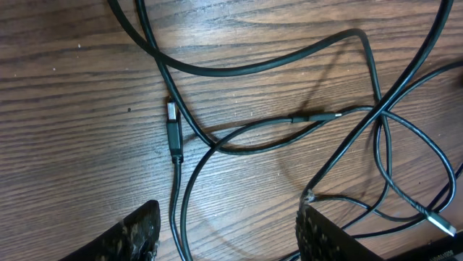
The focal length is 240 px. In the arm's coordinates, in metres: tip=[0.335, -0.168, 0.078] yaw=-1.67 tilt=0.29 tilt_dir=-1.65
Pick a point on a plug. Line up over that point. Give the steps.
Plug: pixel (172, 130)
Spot straight below the gripper: (197, 129)
Offset right in the picture ≈ -0.017 m
Offset up in the picture ≈ 0.001 m
Picture right, in the arm's axes = (cos(yaw), sin(yaw)) = (cos(-1.67), sin(-1.67)) = (-0.099, -0.995)
Picture up, in the arm's axes = (-sin(yaw), cos(yaw)) = (0.995, -0.099)
Move = offset right × picture right + offset up × picture up = -0.017 × (-0.099, -0.995) + 0.001 × (0.995, -0.099) = (0.003, 0.017) m
Goal = tip + move = (0.335, -0.168) + (0.003, 0.017) = (0.338, -0.151) m
Length of the move = √(0.003² + 0.017²) = 0.017 m
Lined up already (within 0.02 m)? 0.017 < 0.02, so yes
